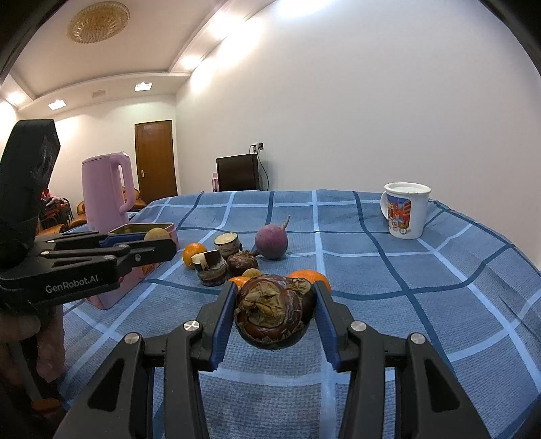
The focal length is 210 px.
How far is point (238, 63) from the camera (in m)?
1.801
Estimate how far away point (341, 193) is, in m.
0.477
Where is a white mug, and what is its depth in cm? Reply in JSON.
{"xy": [404, 202], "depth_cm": 31.5}
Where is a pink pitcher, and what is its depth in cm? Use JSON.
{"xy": [106, 209], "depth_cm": 42.0}
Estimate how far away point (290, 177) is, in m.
1.739
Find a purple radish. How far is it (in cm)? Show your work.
Location: (271, 238)
Opposite edges: (255, 235), (287, 238)
Span in the image = sqrt((287 - 255)^2 + (238 - 235)^2) = 32 px
True span: about 4.4 cm
Distance = focal length * true span / span in the image = 210 * 4.4 / 32 = 28.9 cm
